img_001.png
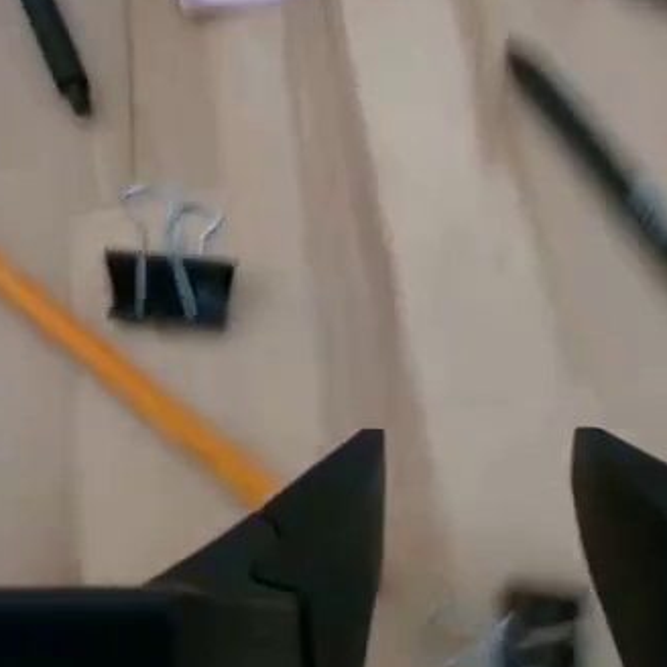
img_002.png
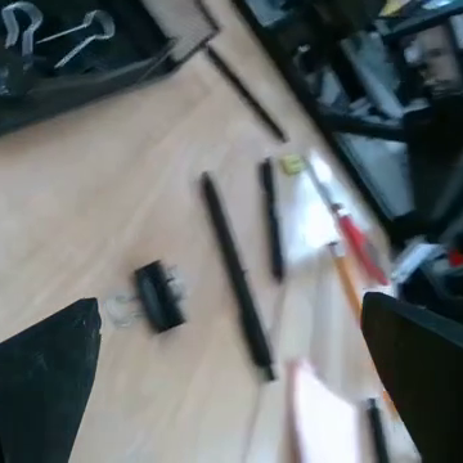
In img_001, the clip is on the right.
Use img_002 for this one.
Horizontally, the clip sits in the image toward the left.
